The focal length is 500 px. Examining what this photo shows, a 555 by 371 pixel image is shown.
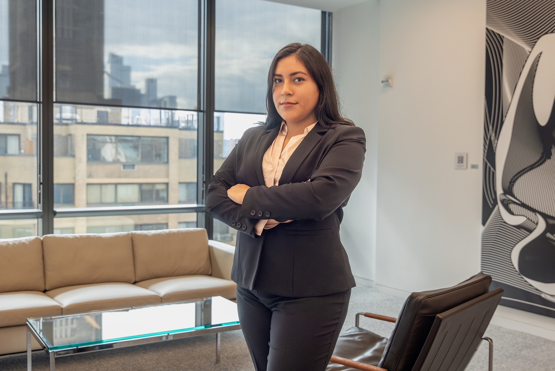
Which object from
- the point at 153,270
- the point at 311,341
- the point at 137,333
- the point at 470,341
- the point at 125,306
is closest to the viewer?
the point at 311,341

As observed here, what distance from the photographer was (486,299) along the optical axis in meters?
1.99

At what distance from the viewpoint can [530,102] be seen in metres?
4.00

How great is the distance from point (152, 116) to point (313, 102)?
3.89 meters

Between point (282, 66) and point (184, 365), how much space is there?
2467 mm

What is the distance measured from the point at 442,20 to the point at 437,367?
3713 millimetres

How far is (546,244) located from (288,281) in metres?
3.26

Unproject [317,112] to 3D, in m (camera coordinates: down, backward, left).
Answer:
(-0.22, -1.50, -0.12)

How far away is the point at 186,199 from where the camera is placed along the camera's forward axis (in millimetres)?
5351

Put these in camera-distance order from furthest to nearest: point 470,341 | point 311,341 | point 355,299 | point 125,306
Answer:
point 355,299
point 125,306
point 470,341
point 311,341

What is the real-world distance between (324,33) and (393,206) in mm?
2356

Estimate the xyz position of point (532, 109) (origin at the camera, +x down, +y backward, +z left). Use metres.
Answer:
(-0.60, -3.98, -2.01)

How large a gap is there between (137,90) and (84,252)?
1.80 m

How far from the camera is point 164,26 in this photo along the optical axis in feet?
16.9

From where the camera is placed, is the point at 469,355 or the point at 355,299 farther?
the point at 355,299

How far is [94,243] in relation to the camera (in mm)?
4074

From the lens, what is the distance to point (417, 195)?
5.02 m

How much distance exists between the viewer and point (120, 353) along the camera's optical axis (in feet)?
11.6

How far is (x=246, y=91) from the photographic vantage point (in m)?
5.64

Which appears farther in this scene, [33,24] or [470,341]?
[33,24]

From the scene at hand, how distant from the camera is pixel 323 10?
6042 millimetres

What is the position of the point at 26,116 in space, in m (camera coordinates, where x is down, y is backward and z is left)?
(-0.62, -4.52, 2.27)

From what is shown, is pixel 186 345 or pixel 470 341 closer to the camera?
pixel 470 341
